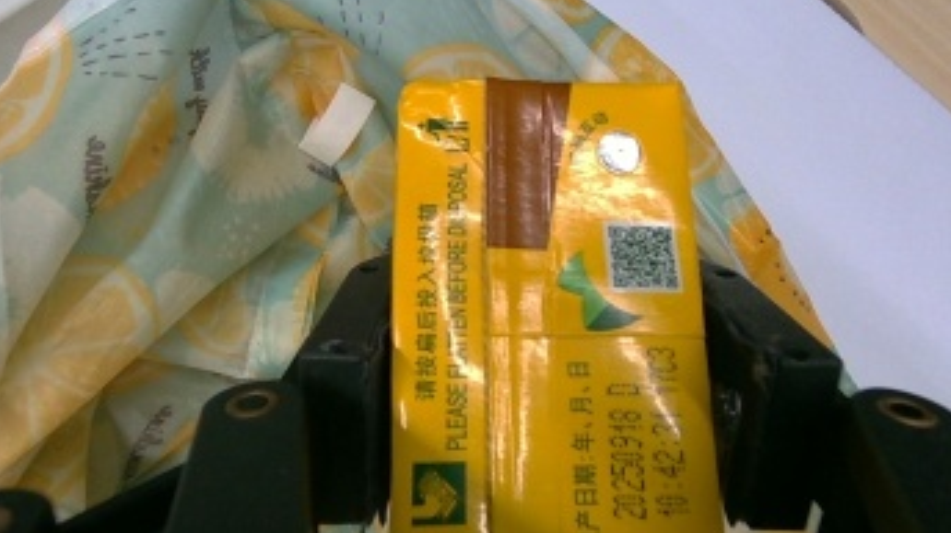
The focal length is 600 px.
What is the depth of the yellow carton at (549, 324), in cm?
8.1
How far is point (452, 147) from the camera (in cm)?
8.6
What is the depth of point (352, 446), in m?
0.07
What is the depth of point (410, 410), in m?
0.08
